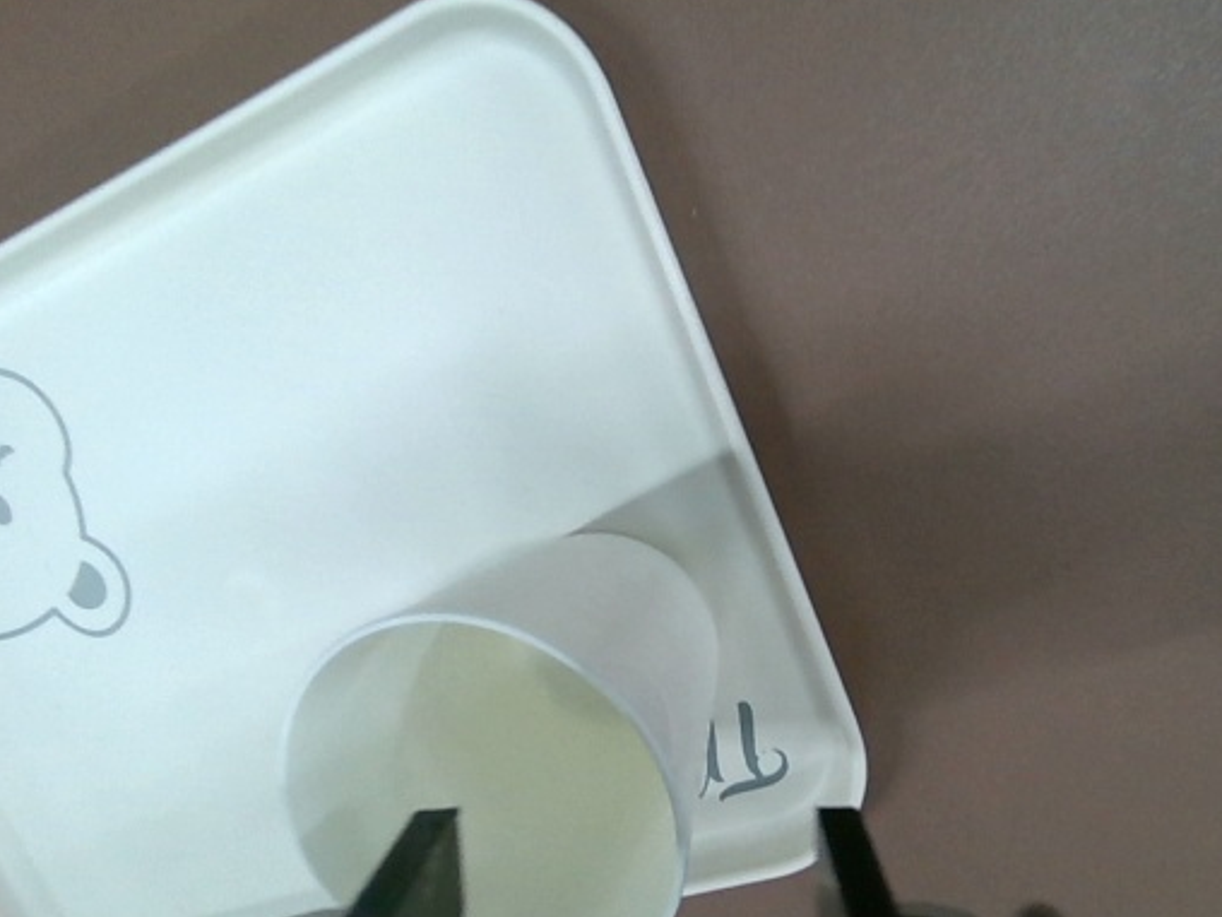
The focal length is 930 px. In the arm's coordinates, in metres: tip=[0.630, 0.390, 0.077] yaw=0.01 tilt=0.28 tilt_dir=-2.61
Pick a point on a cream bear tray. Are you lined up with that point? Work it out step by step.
Cream bear tray: pixel (369, 340)
Going straight down, the gripper lands at: (715, 678)
Error right in the image ≈ -0.086 m
Error up in the image ≈ 0.082 m
Image right, in the arm's axes = (cos(yaw), sin(yaw)) = (cos(0.01), sin(0.01)) = (1.000, 0.010)
Image up, in the arm's axes = (-sin(yaw), cos(yaw)) = (-0.010, 1.000)
Move = error right × image right + error up × image up = -0.086 × (1.000, 0.010) + 0.082 × (-0.010, 1.000) = (-0.087, 0.081) m
Goal = tip + move = (0.630, 0.390) + (-0.087, 0.081) = (0.543, 0.471) m
Distance to move = √((-0.087)² + 0.081²) = 0.119 m
Lined up (within 0.02 m)? 0.119 ≥ 0.02, so no
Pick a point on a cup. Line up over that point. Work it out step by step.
Cup: pixel (535, 701)
Going straight down, the gripper lands at: (715, 678)
Error right in the image ≈ -0.042 m
Error up in the image ≈ -0.004 m
Image right, in the arm's axes = (cos(yaw), sin(yaw)) = (cos(0.01), sin(0.01)) = (1.000, 0.010)
Image up, in the arm's axes = (-sin(yaw), cos(yaw)) = (-0.010, 1.000)
Move = error right × image right + error up × image up = -0.042 × (1.000, 0.010) + (-0.004) × (-0.010, 1.000) = (-0.042, -0.004) m
Goal = tip + move = (0.630, 0.390) + (-0.042, -0.004) = (0.588, 0.386) m
Distance to move = √((-0.042)² + (-0.004)²) = 0.042 m
Lined up before moving (within 0.02 m)? 0.042 ≥ 0.02, so no
